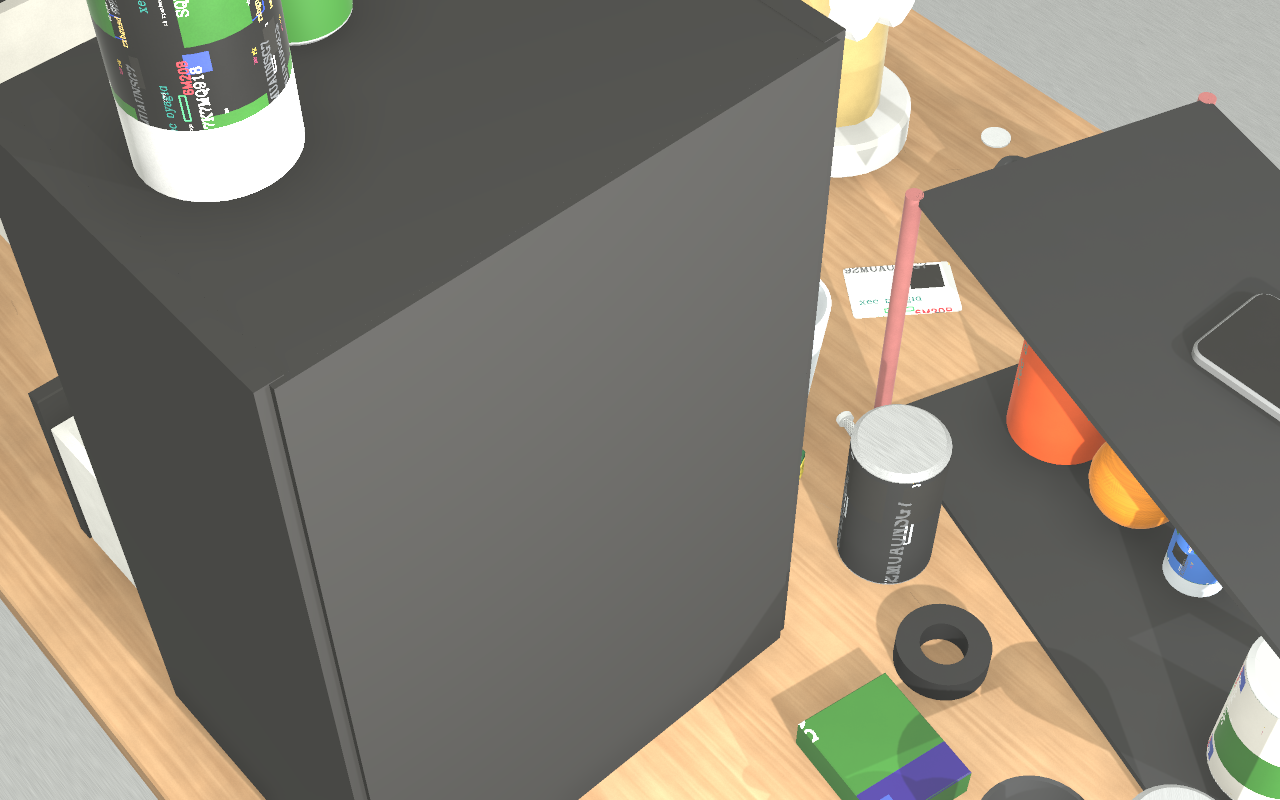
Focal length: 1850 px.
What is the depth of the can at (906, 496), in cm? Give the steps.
Actual size ≈ 6.4 cm
Opposite edges: (844, 487), (941, 501)
Size in the image = √((941 - 844)² + (501 - 487)²) = 98 px
Distance = focal length × actual size / size in the image = 1850 × 6.4 / 98 = 120.8 cm
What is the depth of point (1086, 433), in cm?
130.0
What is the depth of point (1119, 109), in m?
2.908
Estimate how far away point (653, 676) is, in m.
1.135
